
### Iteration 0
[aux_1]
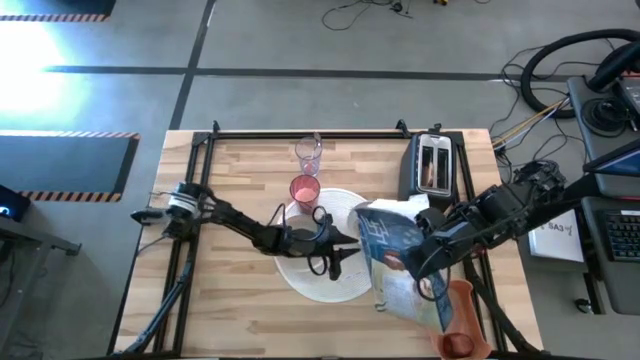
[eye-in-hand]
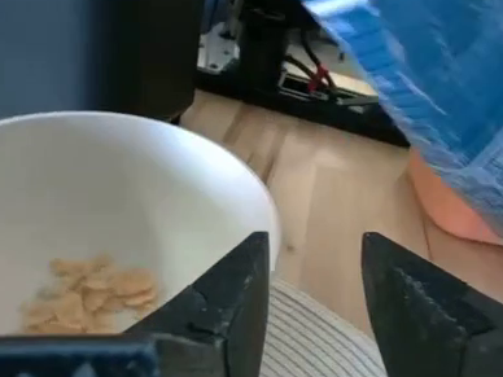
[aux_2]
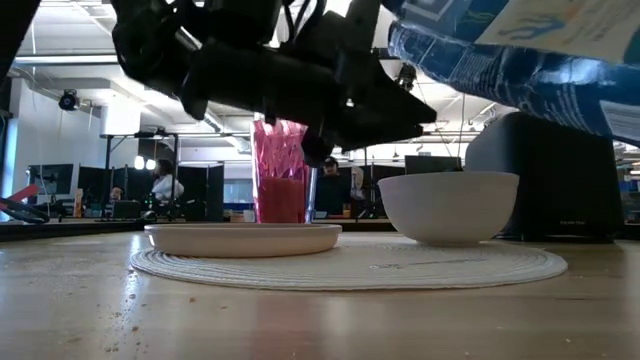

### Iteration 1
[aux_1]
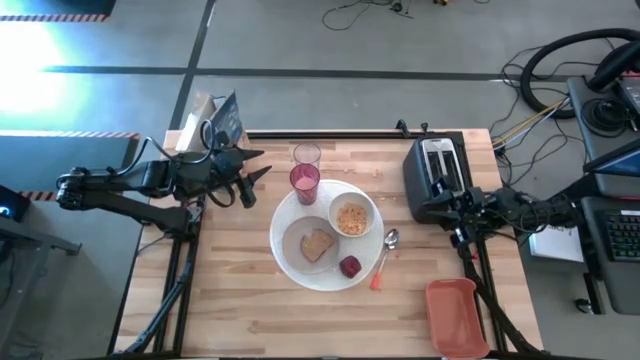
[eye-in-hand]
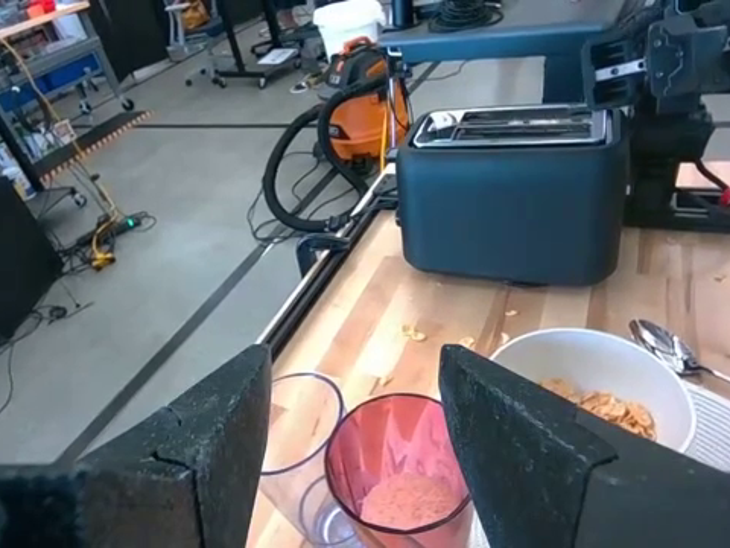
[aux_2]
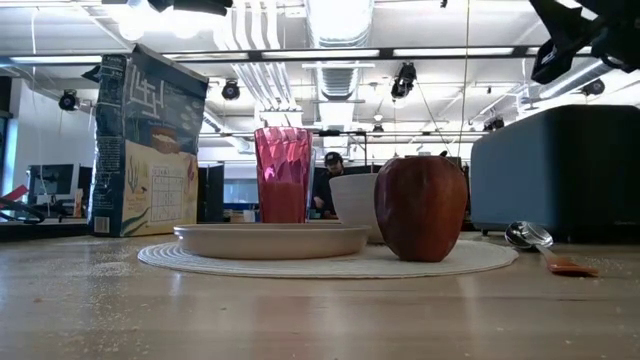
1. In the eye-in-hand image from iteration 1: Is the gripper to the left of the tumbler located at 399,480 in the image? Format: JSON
{"estimate": true}
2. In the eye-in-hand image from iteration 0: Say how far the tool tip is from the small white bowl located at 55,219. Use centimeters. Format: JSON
{"estimate_cm": 12.4}
